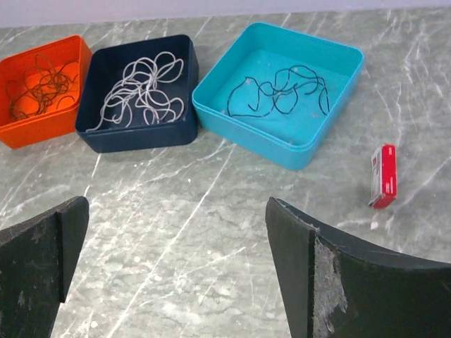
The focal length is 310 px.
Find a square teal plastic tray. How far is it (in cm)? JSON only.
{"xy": [273, 93], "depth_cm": 48.0}
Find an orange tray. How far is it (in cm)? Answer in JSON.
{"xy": [67, 52], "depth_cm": 61.0}
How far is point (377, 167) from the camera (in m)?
0.38
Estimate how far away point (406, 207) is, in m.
0.36
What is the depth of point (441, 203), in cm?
35.7
